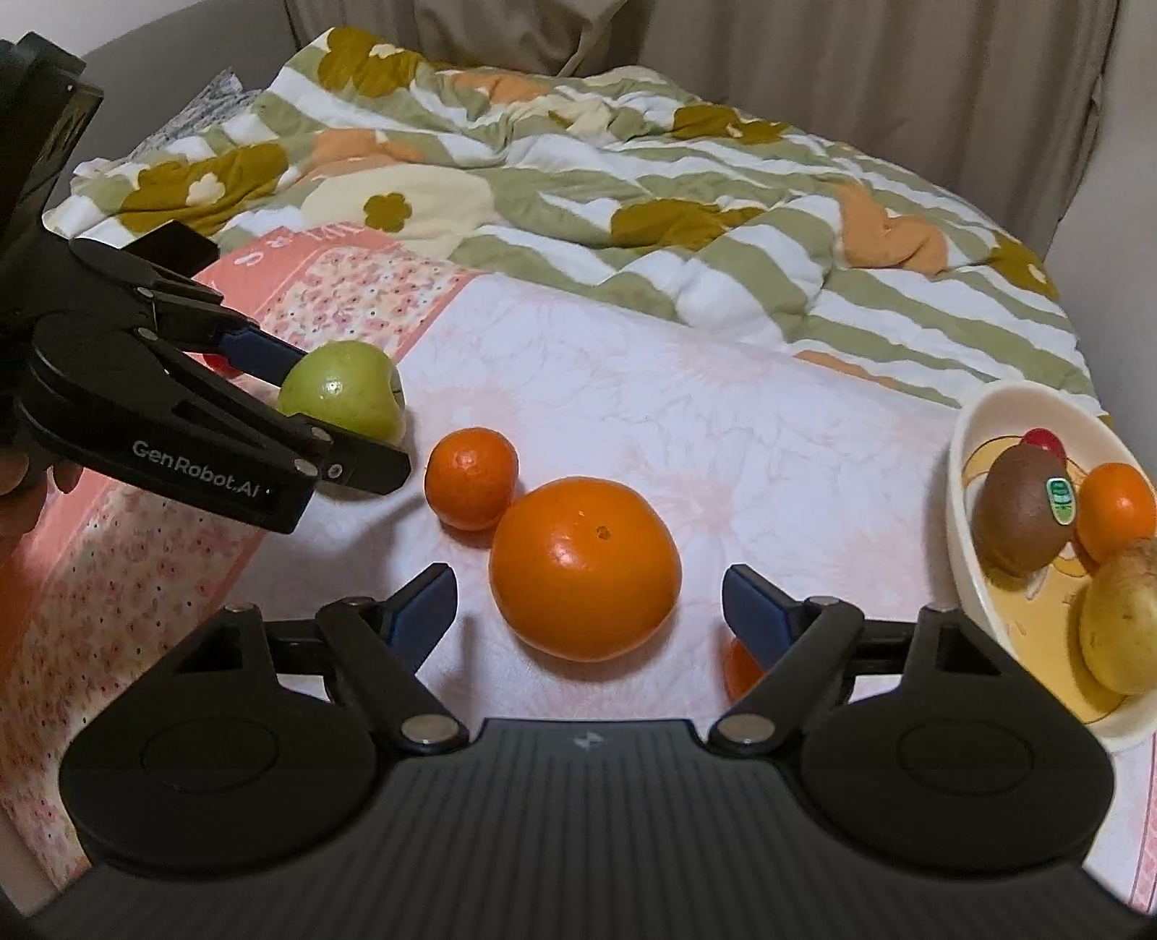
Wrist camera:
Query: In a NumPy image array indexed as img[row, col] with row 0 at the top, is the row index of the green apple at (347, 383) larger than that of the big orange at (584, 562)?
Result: no
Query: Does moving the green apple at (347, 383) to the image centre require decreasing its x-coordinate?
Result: no
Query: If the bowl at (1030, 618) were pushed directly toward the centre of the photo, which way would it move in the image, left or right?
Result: left
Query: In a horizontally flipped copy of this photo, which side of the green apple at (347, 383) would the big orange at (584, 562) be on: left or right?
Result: left
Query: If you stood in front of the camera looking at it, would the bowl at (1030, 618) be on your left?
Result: yes
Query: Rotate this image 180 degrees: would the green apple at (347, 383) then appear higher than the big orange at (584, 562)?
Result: no
